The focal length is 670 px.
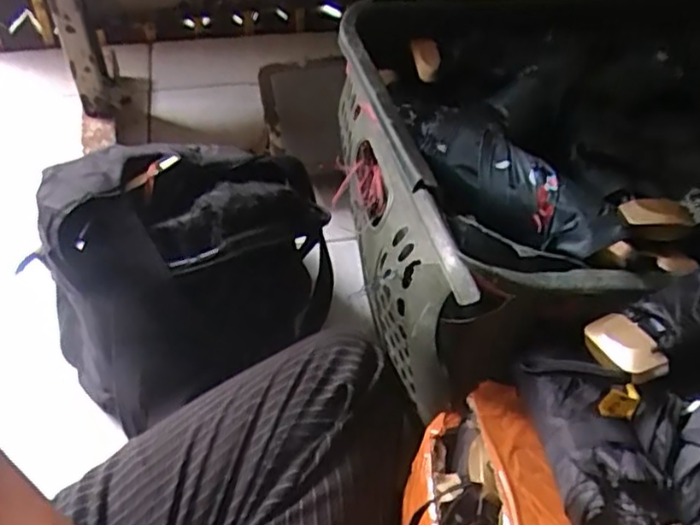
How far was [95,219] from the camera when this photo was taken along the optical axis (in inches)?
23.45

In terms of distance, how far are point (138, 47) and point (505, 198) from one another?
0.88 m

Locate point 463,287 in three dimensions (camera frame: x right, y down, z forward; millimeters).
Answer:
(70, 16, 417)

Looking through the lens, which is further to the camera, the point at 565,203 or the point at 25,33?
the point at 25,33

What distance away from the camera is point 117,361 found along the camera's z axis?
621 mm

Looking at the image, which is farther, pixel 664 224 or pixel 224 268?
pixel 224 268

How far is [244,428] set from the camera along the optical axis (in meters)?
0.54

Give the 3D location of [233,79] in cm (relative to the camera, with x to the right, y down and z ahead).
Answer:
(-19.8, -31.0, 114.5)

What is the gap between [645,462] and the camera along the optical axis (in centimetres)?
37.9

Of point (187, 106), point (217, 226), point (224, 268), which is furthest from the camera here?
point (187, 106)

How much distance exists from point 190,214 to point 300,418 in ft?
0.70

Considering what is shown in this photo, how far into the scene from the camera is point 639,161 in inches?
24.10

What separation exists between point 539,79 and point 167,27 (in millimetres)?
798

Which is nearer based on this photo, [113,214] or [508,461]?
[508,461]

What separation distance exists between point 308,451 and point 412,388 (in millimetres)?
100

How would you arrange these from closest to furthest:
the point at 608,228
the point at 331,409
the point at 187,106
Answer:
1. the point at 608,228
2. the point at 331,409
3. the point at 187,106

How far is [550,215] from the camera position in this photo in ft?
1.45

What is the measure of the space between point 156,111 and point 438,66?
605 mm

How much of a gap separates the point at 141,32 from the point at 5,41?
0.23 m

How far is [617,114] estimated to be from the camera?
628 millimetres

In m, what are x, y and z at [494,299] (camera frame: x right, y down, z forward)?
(0.096, 0.025, 0.449)

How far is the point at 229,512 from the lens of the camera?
50.5cm

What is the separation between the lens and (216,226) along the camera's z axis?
23.77 inches
